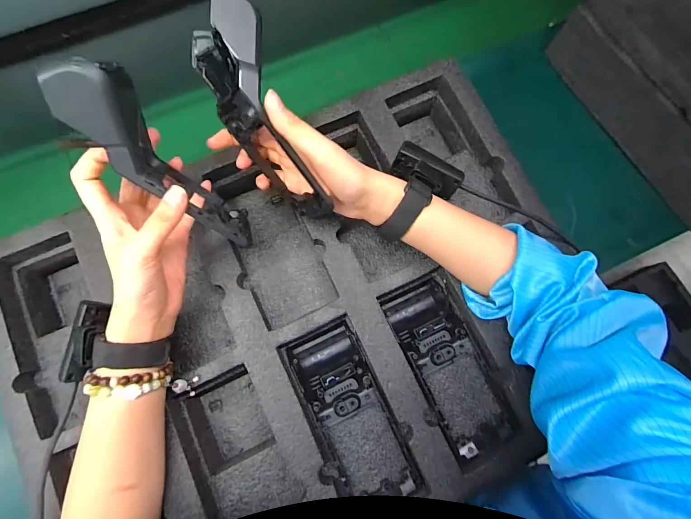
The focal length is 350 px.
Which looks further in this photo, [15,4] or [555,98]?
[15,4]

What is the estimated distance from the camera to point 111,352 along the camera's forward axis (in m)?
0.28

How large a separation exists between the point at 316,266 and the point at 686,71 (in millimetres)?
486

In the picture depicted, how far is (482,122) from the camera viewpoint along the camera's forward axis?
1.356 feet

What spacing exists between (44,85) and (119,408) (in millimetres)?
241

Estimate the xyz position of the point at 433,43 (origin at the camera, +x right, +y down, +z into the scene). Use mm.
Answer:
(137, -333, 538)

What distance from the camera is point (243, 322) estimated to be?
0.36 metres

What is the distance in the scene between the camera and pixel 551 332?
310 mm

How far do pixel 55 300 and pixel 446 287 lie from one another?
1.533ft

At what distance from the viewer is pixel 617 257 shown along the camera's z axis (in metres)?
0.49

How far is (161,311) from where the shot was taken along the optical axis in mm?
300

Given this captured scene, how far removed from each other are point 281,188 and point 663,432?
1.152ft

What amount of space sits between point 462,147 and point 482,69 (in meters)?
0.20

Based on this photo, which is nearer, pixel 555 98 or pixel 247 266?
pixel 247 266

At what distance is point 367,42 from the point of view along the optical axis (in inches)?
20.65

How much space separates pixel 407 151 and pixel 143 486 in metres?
0.38

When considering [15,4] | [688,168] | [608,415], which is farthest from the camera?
[15,4]

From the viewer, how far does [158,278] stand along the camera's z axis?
284 mm

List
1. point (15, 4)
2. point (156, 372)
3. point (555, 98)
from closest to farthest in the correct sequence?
1. point (156, 372)
2. point (555, 98)
3. point (15, 4)

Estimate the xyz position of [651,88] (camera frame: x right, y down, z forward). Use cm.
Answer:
(38.7, -21.6, 43.9)

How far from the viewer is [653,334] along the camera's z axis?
336 mm

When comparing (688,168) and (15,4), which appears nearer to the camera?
(688,168)

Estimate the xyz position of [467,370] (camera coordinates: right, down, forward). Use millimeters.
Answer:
(133, 121, 380)
